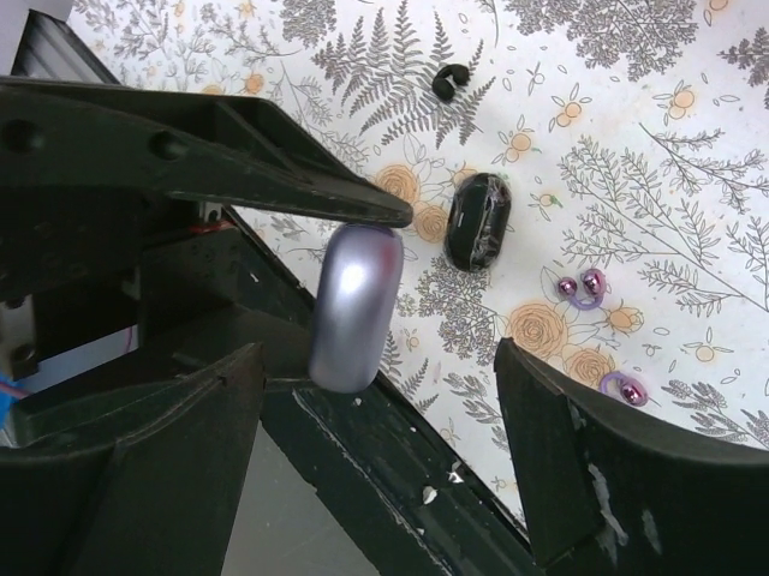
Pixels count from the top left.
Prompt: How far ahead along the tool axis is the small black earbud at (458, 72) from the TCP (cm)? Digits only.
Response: 24.5

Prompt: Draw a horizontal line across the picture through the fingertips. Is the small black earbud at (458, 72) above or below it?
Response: above

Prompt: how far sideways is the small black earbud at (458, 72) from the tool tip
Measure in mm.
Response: right 51

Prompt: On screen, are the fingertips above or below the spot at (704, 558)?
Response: above

